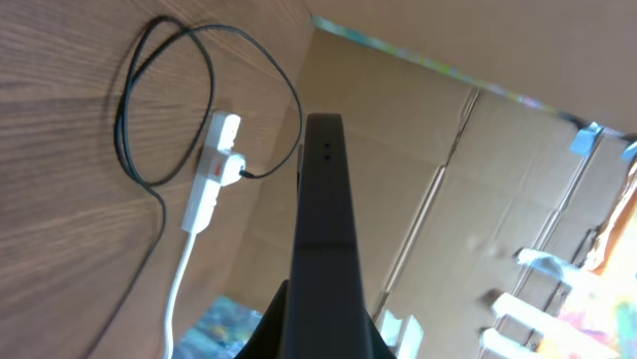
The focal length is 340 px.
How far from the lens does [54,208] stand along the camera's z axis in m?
0.294

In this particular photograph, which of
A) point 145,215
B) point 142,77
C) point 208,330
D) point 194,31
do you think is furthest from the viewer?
point 208,330

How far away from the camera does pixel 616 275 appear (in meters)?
0.832

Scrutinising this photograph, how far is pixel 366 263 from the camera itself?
0.932 m

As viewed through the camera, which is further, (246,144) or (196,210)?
(246,144)

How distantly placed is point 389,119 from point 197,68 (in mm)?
563

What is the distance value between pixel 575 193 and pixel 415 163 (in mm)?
398

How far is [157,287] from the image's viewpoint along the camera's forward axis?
0.550 m

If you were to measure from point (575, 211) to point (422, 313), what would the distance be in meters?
0.472

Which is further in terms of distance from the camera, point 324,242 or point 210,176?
point 210,176

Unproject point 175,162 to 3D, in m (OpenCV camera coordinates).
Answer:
(-0.194, -0.023, 0.457)

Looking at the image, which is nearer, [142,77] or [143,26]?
[143,26]

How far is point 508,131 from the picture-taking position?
0.827 meters

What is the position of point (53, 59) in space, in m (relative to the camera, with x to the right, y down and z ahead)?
(-0.193, -0.087, 0.243)

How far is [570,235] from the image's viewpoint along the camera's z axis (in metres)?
0.836

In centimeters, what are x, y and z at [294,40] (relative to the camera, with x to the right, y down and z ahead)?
(-5.4, -30.7, 74.1)

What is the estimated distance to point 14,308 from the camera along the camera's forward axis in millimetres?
296

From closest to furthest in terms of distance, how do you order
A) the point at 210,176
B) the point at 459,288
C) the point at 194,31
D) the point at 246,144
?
the point at 194,31, the point at 210,176, the point at 246,144, the point at 459,288

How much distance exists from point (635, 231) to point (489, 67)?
56.7 centimetres

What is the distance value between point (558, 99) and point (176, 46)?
78.1cm

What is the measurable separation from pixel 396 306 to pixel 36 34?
936 millimetres

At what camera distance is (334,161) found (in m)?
0.102

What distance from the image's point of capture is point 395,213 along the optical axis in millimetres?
901
